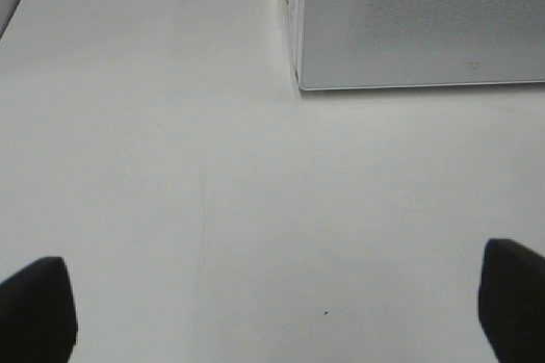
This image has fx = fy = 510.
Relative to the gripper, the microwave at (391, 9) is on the right.
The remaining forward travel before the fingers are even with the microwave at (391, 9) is 391 millimetres.
